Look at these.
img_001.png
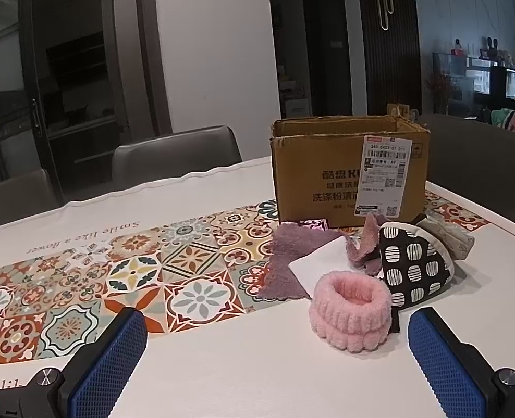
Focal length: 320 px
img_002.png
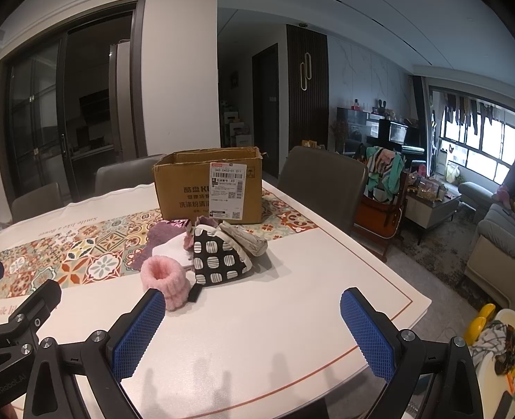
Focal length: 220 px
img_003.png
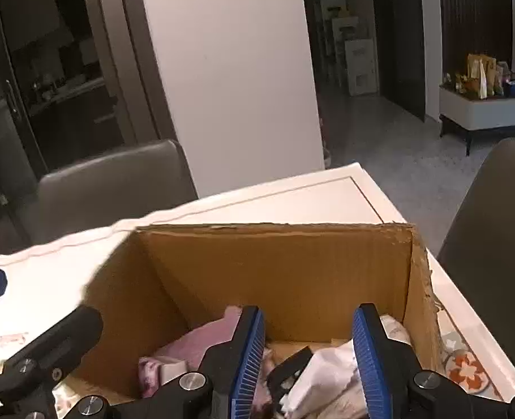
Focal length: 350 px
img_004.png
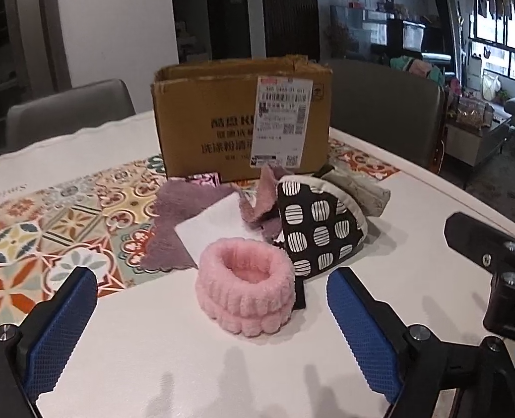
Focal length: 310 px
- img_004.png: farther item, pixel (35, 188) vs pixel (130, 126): pixel (130, 126)
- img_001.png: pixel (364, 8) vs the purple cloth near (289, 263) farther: pixel (364, 8)
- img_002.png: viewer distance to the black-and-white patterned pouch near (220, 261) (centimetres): 31.2
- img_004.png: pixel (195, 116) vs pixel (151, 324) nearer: pixel (151, 324)
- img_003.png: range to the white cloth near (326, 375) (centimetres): 19.2
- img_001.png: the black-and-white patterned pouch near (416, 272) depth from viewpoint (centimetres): 30.5
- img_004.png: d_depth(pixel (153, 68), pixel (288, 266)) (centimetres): 118.4
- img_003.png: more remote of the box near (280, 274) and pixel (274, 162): pixel (274, 162)
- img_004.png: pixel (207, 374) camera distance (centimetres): 19.9
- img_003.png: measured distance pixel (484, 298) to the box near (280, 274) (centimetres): 28.0
